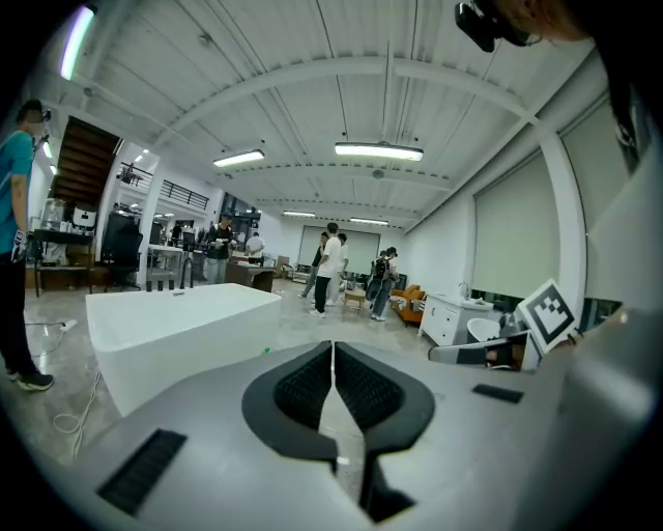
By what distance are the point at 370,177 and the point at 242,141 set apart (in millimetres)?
2533

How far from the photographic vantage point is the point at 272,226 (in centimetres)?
569.8

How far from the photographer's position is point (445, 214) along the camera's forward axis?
3022 mm

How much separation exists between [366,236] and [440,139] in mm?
3953

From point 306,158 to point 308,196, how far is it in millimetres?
1989

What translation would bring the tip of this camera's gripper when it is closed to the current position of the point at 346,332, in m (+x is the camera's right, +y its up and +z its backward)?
(0.254, -1.015, -2.265)

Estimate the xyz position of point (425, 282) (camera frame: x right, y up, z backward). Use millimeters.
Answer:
(2507, -452, -3744)

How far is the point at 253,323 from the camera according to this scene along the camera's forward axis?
1.16m

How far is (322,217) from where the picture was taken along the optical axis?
17.742 ft

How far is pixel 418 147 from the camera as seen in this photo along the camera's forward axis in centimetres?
189.9

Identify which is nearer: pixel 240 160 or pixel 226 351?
pixel 226 351

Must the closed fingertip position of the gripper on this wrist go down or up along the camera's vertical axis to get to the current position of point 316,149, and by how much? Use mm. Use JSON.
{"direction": "up", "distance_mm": 2147}

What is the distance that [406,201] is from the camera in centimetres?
386.1

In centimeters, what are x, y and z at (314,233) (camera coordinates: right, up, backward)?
(-56.3, 113.7, -553.0)

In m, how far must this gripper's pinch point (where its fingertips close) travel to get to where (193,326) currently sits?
0.94

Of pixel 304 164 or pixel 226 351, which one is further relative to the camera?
pixel 304 164

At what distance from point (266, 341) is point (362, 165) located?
10.689 ft

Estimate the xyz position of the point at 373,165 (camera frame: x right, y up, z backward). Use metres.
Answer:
(0.829, 1.917, -2.641)

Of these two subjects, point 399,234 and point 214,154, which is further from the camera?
point 399,234

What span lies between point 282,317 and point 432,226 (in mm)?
4211

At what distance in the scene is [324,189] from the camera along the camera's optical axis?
4058 millimetres

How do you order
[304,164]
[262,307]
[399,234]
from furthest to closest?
1. [399,234]
2. [304,164]
3. [262,307]

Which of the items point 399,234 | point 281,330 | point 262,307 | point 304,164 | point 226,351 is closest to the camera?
point 226,351

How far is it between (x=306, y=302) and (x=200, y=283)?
284.5 cm

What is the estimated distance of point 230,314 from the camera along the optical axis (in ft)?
2.99

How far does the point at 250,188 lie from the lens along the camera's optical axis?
4.41 m

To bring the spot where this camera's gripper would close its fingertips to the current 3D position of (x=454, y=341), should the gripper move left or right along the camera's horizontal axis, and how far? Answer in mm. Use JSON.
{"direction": "right", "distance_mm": 1495}
